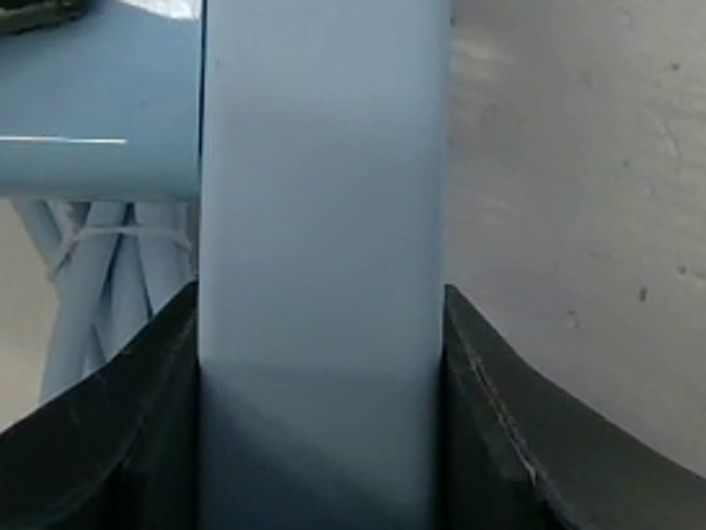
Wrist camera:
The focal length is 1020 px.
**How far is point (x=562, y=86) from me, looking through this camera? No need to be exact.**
approx. 19 centimeters

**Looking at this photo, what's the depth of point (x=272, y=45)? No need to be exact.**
approx. 11 centimeters

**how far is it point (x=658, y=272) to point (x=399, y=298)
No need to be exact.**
approx. 9 centimeters

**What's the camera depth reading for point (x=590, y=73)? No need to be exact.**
approx. 19 centimeters

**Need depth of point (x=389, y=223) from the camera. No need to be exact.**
approx. 11 centimeters

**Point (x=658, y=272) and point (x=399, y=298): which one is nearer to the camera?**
point (x=399, y=298)

